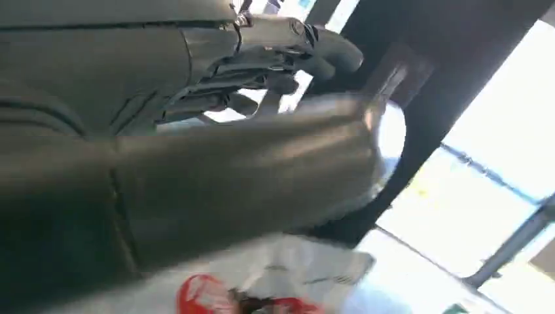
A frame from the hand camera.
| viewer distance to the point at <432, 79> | 26 cm |
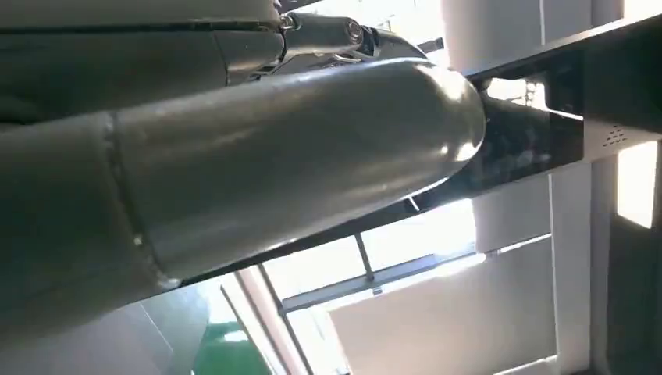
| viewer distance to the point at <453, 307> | 230 cm |
